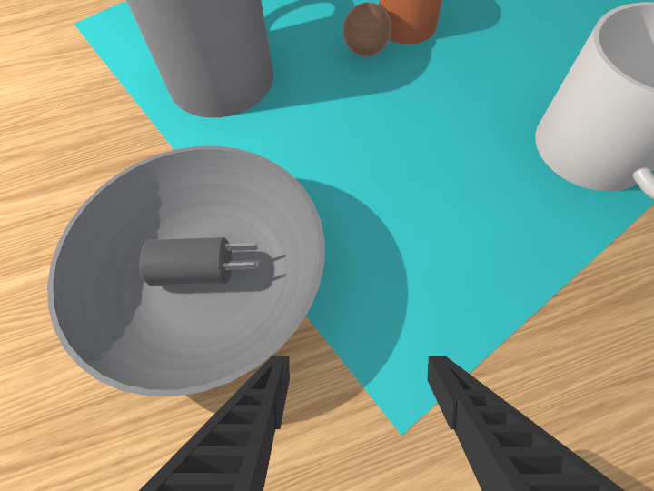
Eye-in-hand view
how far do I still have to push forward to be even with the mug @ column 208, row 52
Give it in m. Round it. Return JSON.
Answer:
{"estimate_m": 0.16}
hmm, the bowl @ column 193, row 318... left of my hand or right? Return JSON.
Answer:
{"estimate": "left"}
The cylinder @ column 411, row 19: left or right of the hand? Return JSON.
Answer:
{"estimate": "right"}
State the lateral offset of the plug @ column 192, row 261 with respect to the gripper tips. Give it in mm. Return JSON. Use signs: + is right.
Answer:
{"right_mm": -89}
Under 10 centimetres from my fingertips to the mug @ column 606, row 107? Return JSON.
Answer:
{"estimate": false}
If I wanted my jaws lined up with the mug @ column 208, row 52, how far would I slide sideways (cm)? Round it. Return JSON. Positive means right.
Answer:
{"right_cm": -9}
